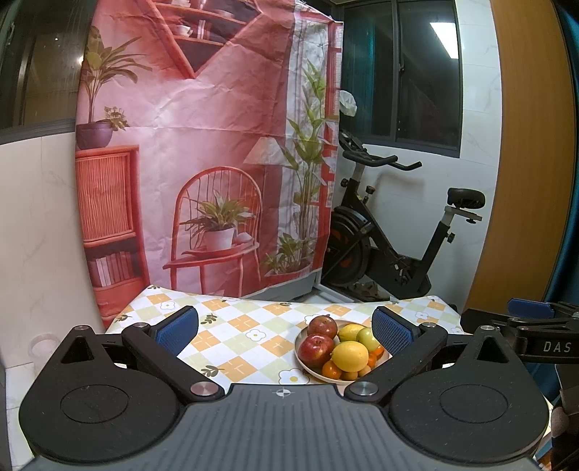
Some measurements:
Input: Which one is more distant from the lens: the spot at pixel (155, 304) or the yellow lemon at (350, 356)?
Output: Of the spot at pixel (155, 304) and the yellow lemon at (350, 356), the more remote from the camera is the spot at pixel (155, 304).
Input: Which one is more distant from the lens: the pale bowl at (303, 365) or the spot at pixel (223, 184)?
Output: Of the pale bowl at (303, 365) and the spot at pixel (223, 184), the more remote from the camera is the spot at pixel (223, 184).
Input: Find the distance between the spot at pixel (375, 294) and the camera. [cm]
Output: The spot at pixel (375, 294) appears at a camera distance of 165.6 centimeters.
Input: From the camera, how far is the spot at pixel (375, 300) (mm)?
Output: The spot at pixel (375, 300) lies at roughly 1635 millimeters from the camera.
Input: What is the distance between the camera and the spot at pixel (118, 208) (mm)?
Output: Measured from the camera, the spot at pixel (118, 208) is 737 millimeters away.
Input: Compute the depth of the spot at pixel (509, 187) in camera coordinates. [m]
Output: From the viewpoint of this photo, the spot at pixel (509, 187) is 0.677 meters away.
